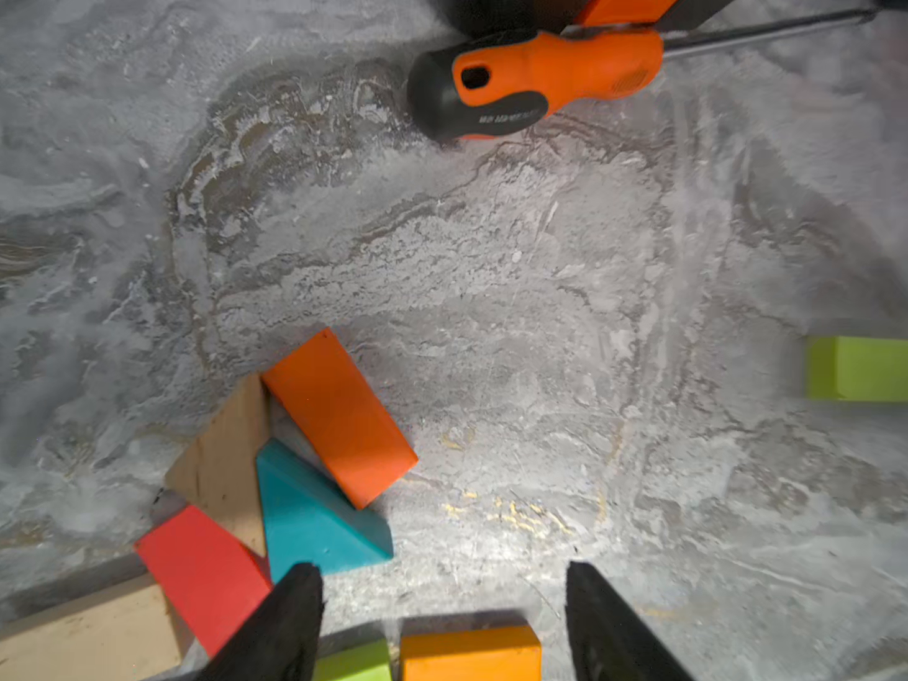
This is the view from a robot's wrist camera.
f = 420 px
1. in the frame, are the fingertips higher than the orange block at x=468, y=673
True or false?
True.
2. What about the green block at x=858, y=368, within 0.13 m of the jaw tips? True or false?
false
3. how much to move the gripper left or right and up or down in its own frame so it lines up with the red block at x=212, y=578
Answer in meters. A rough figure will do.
The alignment correction needed for the red block at x=212, y=578 in the tool frame is 0.08 m to the left and 0.05 m down.
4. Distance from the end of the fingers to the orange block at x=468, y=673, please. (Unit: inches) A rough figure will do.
The fingertips are 4 in from the orange block at x=468, y=673.
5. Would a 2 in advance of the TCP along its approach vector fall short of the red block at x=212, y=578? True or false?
false
